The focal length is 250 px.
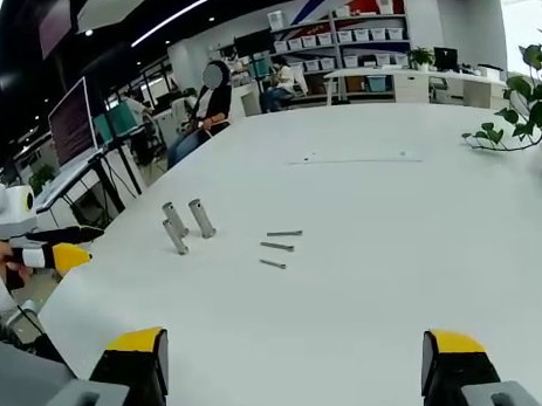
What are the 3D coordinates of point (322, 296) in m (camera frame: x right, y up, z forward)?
(0.056, -0.101, 0.251)

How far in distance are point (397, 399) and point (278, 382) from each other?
108 mm

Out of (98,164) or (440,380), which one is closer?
(440,380)

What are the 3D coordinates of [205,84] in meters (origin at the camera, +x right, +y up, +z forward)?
(-0.657, 1.188, 2.226)

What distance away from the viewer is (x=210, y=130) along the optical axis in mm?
2200

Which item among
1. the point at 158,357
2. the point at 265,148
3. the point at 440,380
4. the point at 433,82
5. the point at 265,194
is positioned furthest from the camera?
the point at 433,82

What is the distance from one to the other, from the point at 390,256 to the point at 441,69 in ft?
11.89

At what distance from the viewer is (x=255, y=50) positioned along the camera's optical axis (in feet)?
11.35

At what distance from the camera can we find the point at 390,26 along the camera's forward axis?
3614 millimetres

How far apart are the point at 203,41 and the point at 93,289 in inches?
258.60

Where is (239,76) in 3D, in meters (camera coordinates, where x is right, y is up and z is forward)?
(-0.569, 2.233, 3.955)

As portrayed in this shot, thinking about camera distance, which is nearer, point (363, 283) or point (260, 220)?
point (363, 283)

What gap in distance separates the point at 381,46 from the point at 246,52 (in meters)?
2.70

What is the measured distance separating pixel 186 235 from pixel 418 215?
38.2 centimetres

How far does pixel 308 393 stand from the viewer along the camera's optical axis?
0.539 ft

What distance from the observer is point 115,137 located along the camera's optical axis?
5.240ft

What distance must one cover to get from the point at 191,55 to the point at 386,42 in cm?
455.9

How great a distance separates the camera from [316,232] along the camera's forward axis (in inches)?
13.52

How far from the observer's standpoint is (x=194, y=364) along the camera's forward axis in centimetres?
21.1

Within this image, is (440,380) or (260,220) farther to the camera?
(260,220)

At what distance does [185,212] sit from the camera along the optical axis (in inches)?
19.56

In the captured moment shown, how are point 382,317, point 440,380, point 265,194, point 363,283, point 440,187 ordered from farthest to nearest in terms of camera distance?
point 265,194, point 440,187, point 363,283, point 382,317, point 440,380

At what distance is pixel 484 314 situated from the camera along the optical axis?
16.4cm
